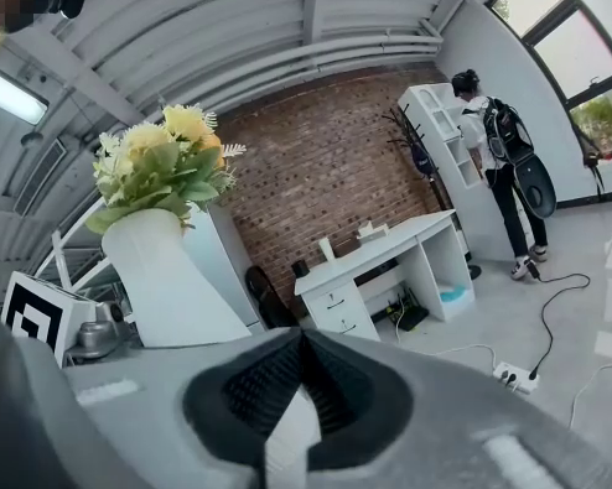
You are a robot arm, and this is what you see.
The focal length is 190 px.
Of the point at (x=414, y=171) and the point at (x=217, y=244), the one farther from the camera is the point at (x=414, y=171).
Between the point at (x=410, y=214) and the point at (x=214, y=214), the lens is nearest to the point at (x=214, y=214).
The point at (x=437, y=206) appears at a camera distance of 1.75 m.
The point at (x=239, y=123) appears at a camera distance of 1.62 m.
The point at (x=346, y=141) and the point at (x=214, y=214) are 1.41 m apart.
